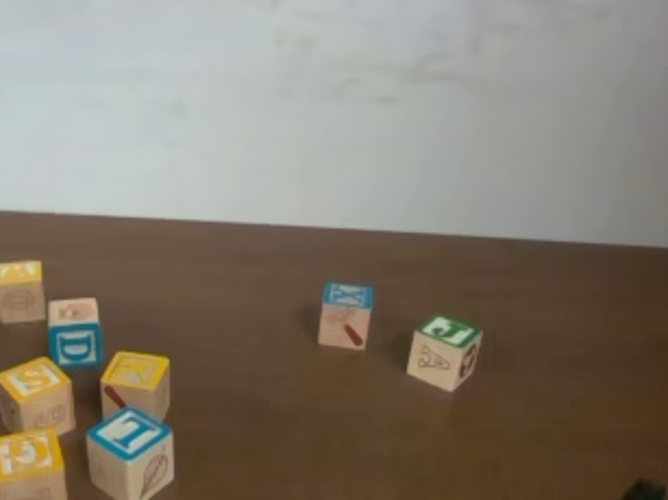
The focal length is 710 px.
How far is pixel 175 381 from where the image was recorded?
0.407 meters

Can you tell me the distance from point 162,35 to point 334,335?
0.281 m

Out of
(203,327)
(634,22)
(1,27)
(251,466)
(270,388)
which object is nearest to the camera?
(251,466)

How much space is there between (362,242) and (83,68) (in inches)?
10.77

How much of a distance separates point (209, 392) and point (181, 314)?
92 mm

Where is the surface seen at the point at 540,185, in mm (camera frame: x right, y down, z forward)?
(167, -52, 639)

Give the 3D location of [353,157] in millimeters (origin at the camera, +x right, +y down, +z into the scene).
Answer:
(14, -77, 614)

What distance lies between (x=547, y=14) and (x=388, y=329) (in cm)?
27.3

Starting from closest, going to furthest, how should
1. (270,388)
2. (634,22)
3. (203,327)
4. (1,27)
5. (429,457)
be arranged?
(429,457), (270,388), (203,327), (1,27), (634,22)

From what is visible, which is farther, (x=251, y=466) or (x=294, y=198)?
(x=294, y=198)

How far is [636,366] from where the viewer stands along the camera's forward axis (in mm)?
483

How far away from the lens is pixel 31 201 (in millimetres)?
607

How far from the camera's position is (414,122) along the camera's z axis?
60.6cm

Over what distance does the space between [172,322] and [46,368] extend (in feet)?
0.410

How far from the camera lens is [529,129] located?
61.6 cm

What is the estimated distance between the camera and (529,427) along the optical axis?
1.346ft

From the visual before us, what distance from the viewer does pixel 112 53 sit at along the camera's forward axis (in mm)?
560

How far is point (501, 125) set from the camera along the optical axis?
2.012ft

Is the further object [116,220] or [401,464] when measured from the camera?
[116,220]

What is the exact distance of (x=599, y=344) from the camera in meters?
0.504

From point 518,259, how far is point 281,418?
30.1 cm

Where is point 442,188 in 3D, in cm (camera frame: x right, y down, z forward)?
(8.8, -5.1, 63.3)

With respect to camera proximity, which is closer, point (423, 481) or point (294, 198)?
point (423, 481)
